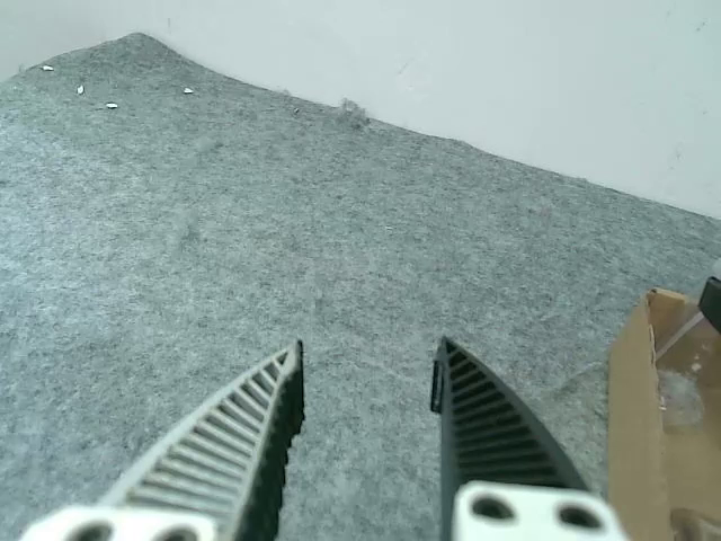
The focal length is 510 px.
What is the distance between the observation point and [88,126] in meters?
0.413

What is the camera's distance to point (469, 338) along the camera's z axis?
300 millimetres

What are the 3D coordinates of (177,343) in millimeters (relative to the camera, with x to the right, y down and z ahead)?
(-98, 37, 276)

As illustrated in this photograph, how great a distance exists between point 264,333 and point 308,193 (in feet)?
0.448

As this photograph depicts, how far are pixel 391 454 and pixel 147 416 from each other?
0.119m

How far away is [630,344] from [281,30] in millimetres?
401

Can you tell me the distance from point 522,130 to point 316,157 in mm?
187

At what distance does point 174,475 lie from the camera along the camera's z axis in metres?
0.086

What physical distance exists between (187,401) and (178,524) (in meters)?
0.193

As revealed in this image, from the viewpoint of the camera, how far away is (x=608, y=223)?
0.397 metres

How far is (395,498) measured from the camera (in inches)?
9.03

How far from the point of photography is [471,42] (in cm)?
42.2

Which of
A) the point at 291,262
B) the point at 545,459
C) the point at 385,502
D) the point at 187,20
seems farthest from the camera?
the point at 187,20

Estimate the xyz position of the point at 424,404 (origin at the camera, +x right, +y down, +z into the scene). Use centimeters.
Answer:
(3.4, 6.7, 26.5)

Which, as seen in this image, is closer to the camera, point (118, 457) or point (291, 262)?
point (118, 457)

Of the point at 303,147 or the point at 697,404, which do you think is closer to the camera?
the point at 697,404

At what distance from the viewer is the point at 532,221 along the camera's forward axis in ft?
1.274

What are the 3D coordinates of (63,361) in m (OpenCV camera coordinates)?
(-0.151, 0.044, 0.261)

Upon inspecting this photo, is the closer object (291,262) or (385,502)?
(385,502)

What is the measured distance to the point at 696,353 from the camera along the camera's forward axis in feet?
0.922

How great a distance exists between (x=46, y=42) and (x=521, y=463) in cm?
69.4

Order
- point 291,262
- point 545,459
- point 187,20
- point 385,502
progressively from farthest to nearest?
point 187,20 → point 291,262 → point 385,502 → point 545,459

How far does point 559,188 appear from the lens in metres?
0.425
